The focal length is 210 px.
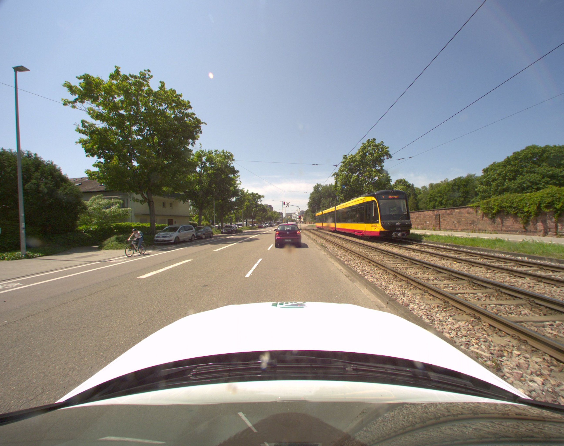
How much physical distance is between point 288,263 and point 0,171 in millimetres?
18249

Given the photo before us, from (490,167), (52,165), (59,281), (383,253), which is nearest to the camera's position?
(59,281)

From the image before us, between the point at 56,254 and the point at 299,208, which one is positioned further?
the point at 299,208

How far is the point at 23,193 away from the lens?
37.4 ft

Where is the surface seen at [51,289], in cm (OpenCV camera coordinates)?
(-594, 169, 536)

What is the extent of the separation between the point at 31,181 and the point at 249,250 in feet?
48.1

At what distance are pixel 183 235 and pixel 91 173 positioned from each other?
26.5 ft

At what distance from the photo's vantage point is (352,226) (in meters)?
18.9

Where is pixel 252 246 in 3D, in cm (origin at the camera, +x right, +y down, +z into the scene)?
(-208, 157, 1334)

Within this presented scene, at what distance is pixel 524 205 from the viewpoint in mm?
12523

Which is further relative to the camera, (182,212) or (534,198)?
(182,212)

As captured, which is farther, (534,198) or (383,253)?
(534,198)

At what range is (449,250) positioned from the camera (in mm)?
10005

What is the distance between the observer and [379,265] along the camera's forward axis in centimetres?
710

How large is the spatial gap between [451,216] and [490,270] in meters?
15.6

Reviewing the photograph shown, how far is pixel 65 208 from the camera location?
14.9 m

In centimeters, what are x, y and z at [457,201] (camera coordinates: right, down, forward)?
(6199, -736, 7617)

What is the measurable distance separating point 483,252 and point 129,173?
73.9ft

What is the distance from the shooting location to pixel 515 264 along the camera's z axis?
273 inches

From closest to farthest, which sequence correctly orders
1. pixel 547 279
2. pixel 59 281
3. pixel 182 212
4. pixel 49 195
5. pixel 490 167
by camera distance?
pixel 547 279, pixel 59 281, pixel 49 195, pixel 182 212, pixel 490 167

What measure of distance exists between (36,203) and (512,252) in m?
24.5

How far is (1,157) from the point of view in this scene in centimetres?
1283

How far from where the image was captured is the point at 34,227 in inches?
529
